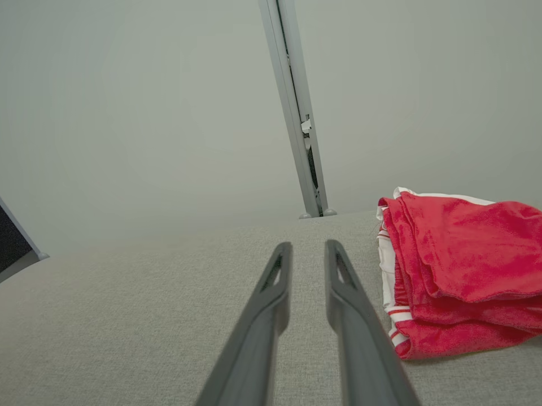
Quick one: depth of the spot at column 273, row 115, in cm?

72.2

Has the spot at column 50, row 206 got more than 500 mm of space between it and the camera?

Yes

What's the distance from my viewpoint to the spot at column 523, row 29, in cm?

53.2

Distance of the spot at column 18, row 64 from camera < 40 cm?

No

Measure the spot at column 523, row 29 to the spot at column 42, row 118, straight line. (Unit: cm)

120.4

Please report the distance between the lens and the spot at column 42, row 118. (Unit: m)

0.843

